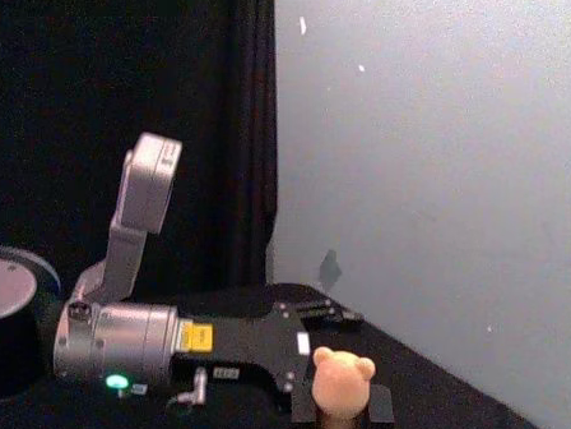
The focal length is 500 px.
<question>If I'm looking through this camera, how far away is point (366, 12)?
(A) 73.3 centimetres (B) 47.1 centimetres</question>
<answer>A</answer>
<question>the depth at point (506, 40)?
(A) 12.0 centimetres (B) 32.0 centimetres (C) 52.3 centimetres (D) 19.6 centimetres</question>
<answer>C</answer>
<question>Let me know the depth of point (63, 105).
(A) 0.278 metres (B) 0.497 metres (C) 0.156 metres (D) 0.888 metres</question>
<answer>D</answer>
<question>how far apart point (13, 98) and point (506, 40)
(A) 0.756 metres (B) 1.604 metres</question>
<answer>A</answer>
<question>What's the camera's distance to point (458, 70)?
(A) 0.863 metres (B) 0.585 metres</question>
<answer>B</answer>
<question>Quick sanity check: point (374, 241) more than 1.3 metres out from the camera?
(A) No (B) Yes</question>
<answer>A</answer>
